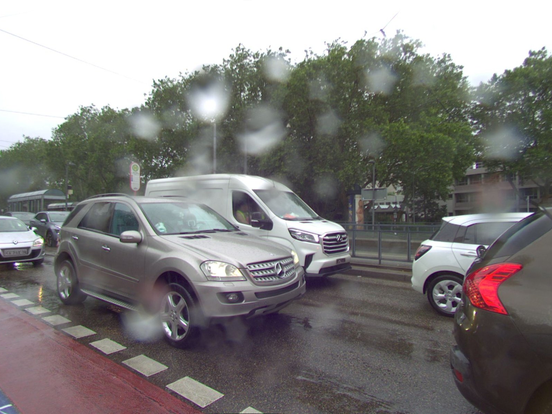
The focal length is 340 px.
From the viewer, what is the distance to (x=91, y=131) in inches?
2294

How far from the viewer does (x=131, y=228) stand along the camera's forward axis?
4.37m

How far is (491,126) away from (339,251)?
45552 mm

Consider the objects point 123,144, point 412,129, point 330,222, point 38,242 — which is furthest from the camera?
point 123,144

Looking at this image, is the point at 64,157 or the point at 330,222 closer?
the point at 330,222

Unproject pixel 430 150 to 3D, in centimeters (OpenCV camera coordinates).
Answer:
(1541, -550, 3587)

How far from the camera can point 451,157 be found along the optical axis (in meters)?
29.8

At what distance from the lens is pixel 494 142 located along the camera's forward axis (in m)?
42.6

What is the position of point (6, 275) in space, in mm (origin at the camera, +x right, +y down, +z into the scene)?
(-7013, 1736, 8437)

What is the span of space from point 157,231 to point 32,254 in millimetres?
7406

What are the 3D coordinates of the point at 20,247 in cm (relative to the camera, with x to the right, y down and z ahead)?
(-690, 107, 880)

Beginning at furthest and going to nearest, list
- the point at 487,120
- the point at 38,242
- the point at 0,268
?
the point at 487,120
the point at 38,242
the point at 0,268

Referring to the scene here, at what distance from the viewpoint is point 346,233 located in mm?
7304

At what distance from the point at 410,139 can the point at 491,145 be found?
758 inches

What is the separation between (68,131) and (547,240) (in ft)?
232

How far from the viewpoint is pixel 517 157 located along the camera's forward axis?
42885 millimetres

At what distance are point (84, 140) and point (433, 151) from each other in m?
56.8

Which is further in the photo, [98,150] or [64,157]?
[64,157]

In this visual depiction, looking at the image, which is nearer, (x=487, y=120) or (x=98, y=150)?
(x=487, y=120)

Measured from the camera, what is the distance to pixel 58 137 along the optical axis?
68.8 meters

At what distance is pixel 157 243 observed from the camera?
13.4ft

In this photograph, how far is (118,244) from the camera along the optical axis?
14.2ft

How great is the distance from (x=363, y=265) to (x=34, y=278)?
807 cm
